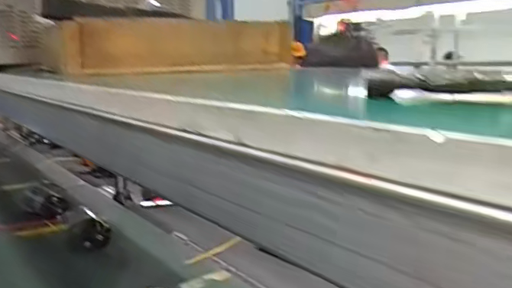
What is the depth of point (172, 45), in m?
0.60
